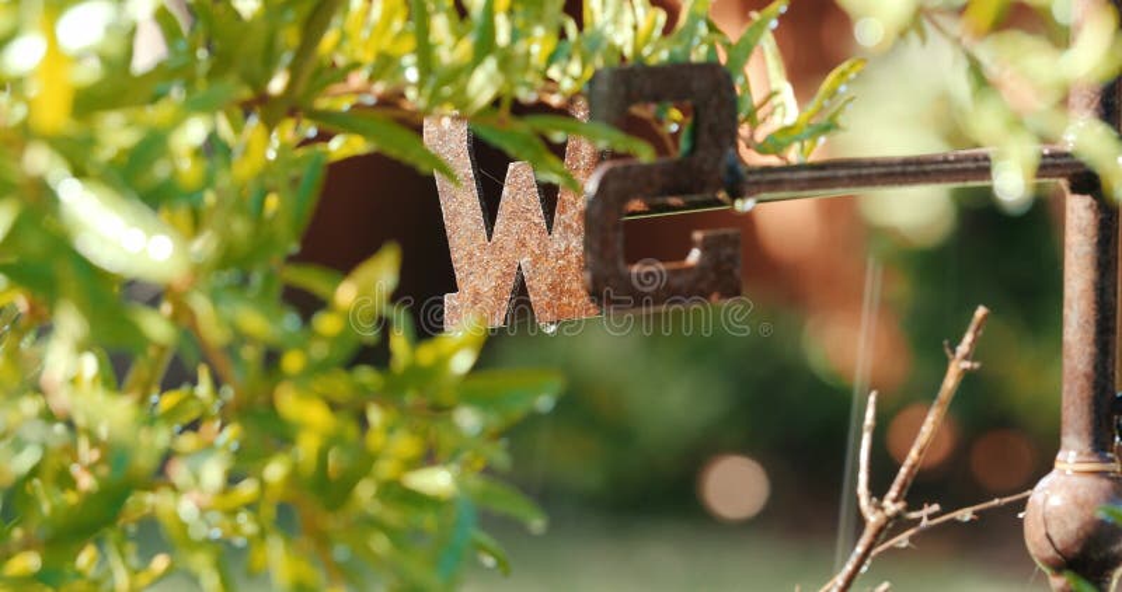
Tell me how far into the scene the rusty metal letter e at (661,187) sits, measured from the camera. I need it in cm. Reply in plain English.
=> That's 55.7 cm.
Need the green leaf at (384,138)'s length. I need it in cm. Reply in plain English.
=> Looks like 4.0 cm.
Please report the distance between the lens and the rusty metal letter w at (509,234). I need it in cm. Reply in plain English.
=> Maybe 71.3 cm.
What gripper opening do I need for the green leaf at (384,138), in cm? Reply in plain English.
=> About 0.8 cm across.
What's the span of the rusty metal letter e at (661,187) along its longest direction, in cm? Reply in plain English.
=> I'd put the rusty metal letter e at (661,187) at 6.8 cm.
